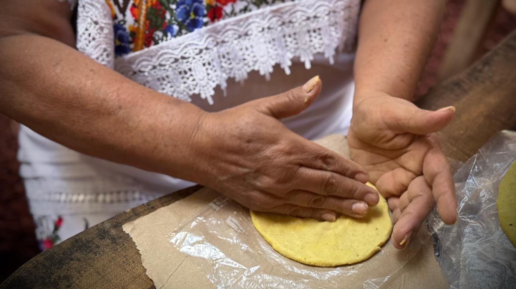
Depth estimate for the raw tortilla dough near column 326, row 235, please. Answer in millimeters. 427 millimeters.
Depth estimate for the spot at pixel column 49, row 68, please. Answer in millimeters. 402 millimeters.
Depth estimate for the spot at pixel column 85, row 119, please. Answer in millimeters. 408 millimeters.
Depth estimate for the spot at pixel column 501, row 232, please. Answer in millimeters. 397 millimeters.
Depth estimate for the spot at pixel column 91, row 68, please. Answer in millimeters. 408 millimeters.
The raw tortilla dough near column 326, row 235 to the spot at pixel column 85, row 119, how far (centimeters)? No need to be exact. 25 centimeters.
